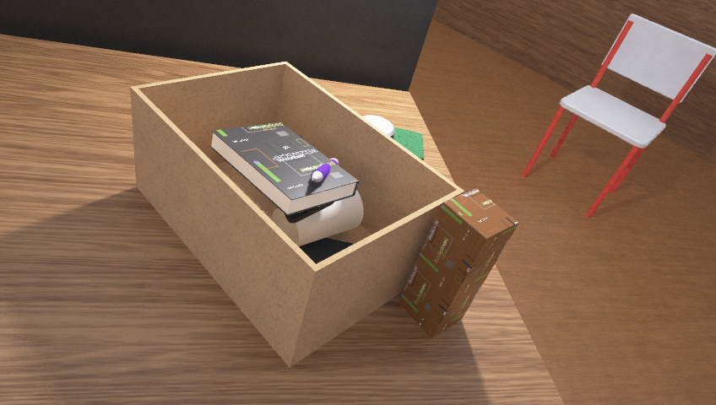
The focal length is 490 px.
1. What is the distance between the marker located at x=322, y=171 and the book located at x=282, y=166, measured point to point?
5.5 cm
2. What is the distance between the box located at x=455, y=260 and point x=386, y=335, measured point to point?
14.5 cm
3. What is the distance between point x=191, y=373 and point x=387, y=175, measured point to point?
36.9 cm
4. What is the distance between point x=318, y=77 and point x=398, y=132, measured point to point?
33.4 cm
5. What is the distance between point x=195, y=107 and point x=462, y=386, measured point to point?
53.9 cm
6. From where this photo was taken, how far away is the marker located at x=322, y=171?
62.4 cm
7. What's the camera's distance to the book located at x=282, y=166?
63.4 cm
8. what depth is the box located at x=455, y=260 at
58.6 cm
